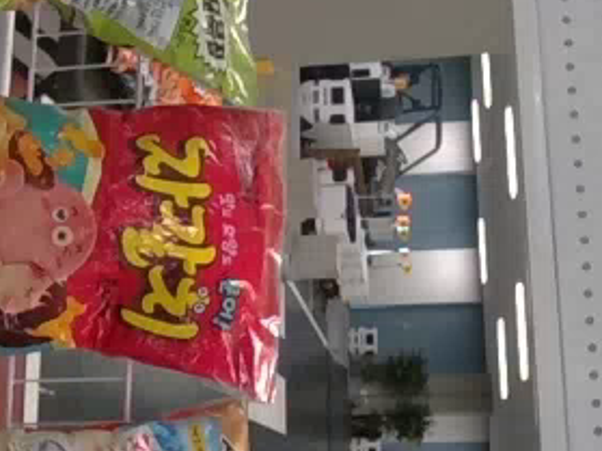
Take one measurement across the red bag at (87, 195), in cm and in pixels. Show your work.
Real size ≈ 13.3 cm
Edges: (79, 346), (92, 111)
Apparent size = sqrt((92 - 79)^2 + (346 - 111)^2) = 235 px
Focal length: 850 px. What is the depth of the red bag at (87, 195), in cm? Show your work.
Distance = focal length * real size / apparent size = 850 * 13.3 / 235 = 48.1 cm
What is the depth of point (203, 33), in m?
0.486
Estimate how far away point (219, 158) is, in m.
0.491
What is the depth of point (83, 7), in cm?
45.7
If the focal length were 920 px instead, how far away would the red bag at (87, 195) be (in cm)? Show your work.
Distance = focal length * real size / apparent size = 920 * 13.3 / 235 = 52.1 cm
